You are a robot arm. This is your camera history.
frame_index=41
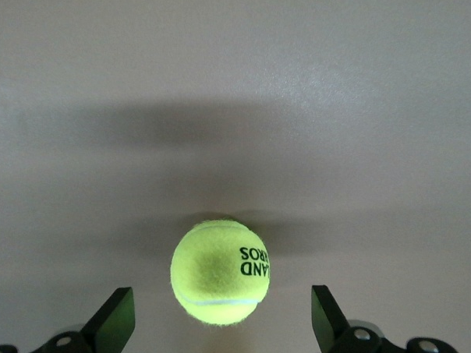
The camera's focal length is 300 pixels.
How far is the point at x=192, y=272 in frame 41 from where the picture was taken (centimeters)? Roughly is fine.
19 centimetres

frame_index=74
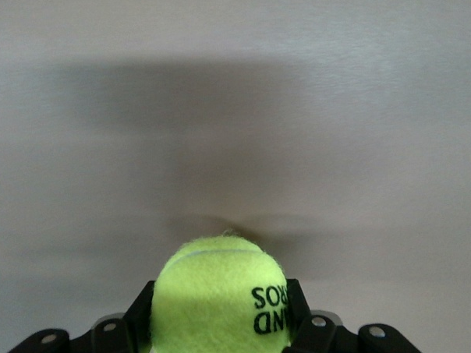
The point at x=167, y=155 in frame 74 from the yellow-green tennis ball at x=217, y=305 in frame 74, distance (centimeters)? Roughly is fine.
8 centimetres

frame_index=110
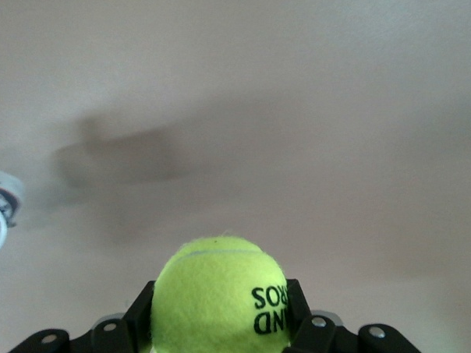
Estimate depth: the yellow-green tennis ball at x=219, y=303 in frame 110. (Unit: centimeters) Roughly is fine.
12 centimetres

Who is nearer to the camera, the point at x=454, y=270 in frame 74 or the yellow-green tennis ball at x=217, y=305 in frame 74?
the yellow-green tennis ball at x=217, y=305 in frame 74

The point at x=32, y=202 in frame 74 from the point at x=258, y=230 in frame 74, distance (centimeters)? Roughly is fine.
12 centimetres

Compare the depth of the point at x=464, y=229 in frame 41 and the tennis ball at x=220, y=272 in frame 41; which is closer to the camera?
the tennis ball at x=220, y=272 in frame 41

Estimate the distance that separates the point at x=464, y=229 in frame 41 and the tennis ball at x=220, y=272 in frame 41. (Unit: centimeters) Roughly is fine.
20 centimetres

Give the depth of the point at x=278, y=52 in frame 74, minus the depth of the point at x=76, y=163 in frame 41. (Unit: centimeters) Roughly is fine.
-9 centimetres

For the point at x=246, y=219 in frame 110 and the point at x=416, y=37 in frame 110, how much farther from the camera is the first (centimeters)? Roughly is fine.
13 centimetres

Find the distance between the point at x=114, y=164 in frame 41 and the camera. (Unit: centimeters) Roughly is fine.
23 centimetres

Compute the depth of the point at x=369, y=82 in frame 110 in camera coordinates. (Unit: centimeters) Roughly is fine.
37 centimetres

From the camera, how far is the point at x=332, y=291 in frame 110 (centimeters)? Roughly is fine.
48 centimetres

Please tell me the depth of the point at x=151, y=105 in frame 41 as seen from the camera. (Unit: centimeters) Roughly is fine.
22 centimetres

